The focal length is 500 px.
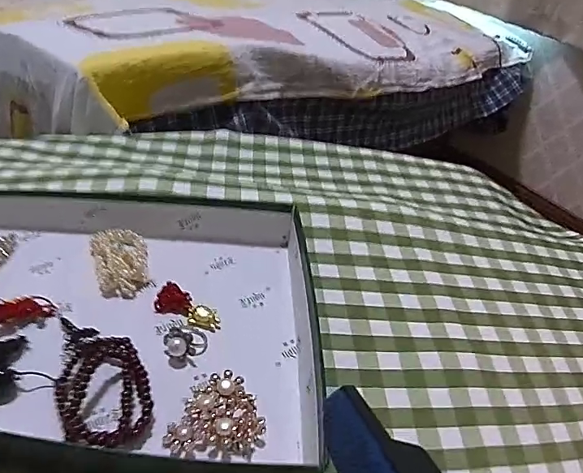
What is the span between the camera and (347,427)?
108 mm

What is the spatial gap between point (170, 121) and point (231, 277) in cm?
35.5

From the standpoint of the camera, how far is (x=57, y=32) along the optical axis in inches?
26.39

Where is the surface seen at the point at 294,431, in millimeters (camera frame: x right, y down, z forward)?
(5, 100, 246)

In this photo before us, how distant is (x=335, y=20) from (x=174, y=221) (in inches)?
33.43

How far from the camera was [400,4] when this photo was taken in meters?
1.438

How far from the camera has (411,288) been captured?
1.203 feet

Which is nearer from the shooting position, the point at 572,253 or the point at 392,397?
the point at 392,397

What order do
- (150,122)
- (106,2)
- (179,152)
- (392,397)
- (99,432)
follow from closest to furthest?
(99,432) → (392,397) → (179,152) → (150,122) → (106,2)

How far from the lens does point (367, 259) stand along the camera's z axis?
1.273ft

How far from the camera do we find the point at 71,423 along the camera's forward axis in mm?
218

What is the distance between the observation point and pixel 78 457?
0.603 feet

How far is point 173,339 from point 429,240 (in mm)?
245

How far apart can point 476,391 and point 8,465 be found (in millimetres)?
272

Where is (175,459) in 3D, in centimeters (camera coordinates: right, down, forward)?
(-4.3, 9.1, 18.4)

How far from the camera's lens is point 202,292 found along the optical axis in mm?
324

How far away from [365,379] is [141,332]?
5.43 inches

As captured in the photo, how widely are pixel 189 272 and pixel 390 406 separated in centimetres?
16.2

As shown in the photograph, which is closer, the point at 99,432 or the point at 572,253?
the point at 99,432

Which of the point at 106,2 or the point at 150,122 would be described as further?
the point at 106,2

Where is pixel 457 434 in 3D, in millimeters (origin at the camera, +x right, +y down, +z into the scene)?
(102, 109, 262)

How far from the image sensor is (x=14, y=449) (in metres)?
0.183

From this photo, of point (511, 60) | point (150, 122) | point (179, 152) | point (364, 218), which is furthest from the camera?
point (511, 60)
